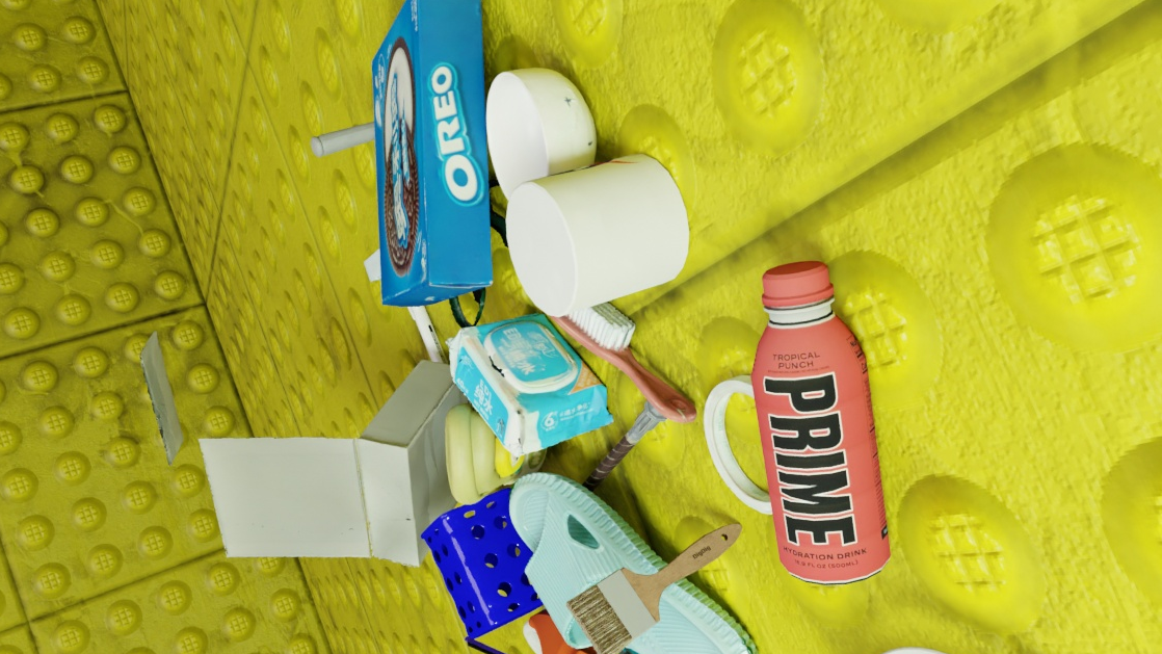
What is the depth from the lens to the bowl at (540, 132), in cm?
70.1
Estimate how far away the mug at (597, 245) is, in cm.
66.1
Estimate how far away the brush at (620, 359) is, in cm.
71.9
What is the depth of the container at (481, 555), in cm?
92.2
